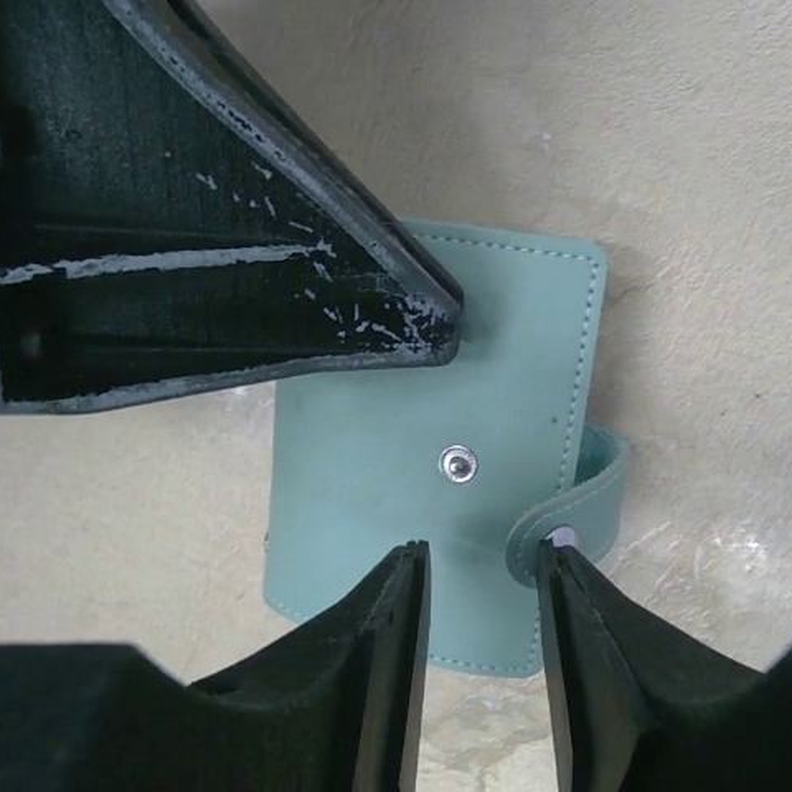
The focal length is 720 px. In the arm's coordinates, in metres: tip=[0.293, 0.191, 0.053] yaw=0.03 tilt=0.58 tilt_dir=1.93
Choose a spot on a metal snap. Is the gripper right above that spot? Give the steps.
Metal snap: at (459, 461)
Spot straight below the gripper: (501, 542)
Error right in the picture ≈ -0.009 m
Error up in the picture ≈ 0.019 m
Picture right, in the arm's axes = (cos(yaw), sin(yaw)) = (cos(0.03), sin(0.03)) = (1.000, 0.030)
Picture up, in the arm's axes = (-sin(yaw), cos(yaw)) = (-0.030, 1.000)
Move = error right × picture right + error up × picture up = -0.009 × (1.000, 0.030) + 0.019 × (-0.030, 1.000) = (-0.010, 0.019) m
Target = tip + move = (0.293, 0.191) + (-0.010, 0.019) = (0.283, 0.210) m
Distance to move = √((-0.010)² + 0.019²) = 0.021 m
Lined up (within 0.02 m)? 0.021 ≥ 0.02, so no
